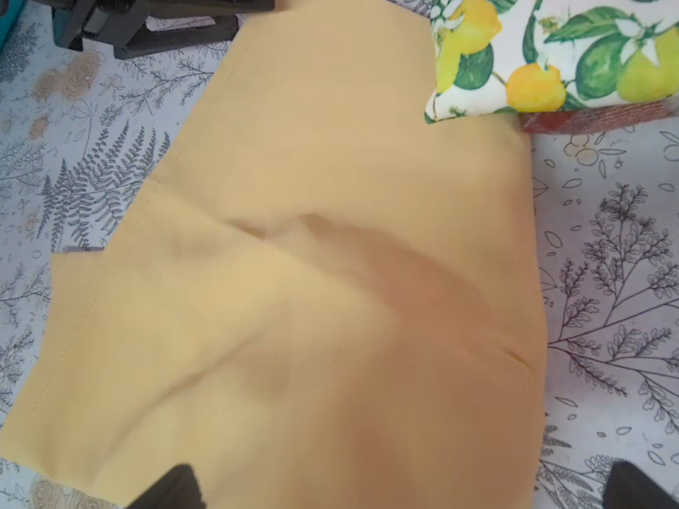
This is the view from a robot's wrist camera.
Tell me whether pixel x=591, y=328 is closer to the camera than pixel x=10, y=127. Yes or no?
yes
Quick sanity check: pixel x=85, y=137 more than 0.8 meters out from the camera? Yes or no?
no
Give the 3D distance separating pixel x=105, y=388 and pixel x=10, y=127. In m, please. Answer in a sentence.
That's roughly 0.262 meters.
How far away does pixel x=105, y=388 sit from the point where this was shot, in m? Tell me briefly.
Somewhere near 0.293 meters.
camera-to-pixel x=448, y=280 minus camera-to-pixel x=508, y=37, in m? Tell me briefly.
0.049 meters behind.
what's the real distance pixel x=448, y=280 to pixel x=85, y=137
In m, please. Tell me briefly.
~0.315 meters
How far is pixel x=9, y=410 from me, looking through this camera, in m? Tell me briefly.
0.333 meters from the camera.
